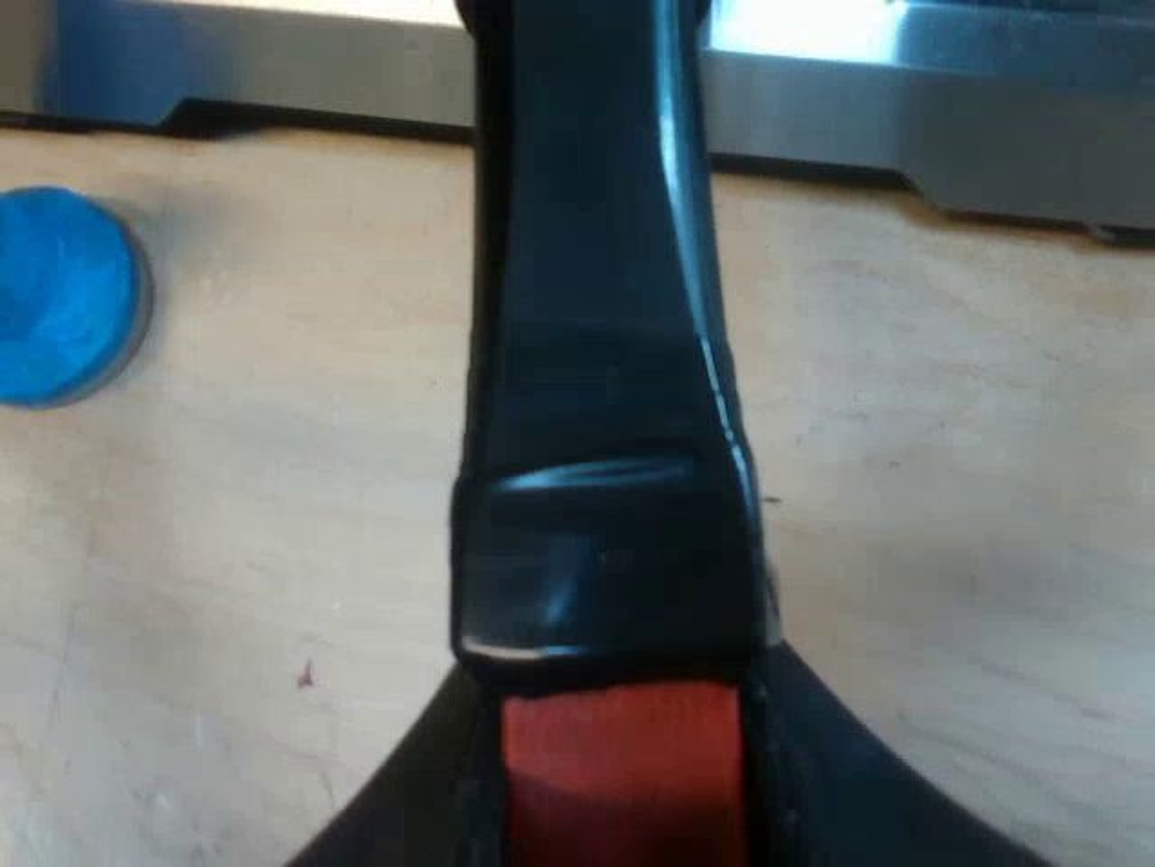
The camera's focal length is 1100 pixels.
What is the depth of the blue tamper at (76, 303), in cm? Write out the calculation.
Real size ≈ 4.7 cm
Edges: (76, 192), (76, 400)
Size in pixels = 400 − 192 = 208 px
Distance from the camera = focal length × real size / size in pixels = 1100 × 4.7 / 208 = 24.9 cm
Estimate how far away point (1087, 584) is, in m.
0.226
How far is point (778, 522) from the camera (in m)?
0.234
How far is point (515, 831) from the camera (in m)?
0.087
